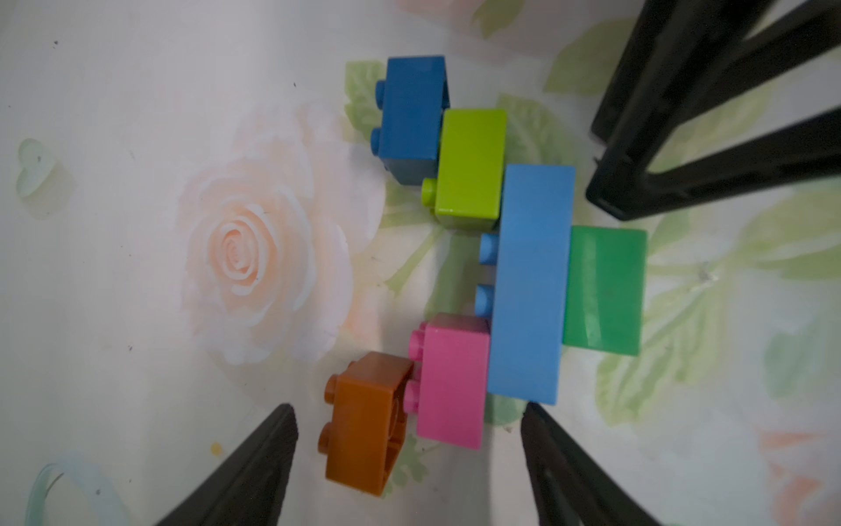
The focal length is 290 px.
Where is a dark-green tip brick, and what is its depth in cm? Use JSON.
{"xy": [602, 290], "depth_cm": 8.5}
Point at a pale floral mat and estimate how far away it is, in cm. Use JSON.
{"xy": [136, 226], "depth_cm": 16.2}
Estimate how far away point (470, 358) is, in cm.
9.1
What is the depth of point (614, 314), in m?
0.084
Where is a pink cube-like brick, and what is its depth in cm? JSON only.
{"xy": [450, 378], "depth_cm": 9.2}
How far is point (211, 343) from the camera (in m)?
0.148
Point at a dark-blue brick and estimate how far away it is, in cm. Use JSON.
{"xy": [412, 115], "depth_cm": 9.9}
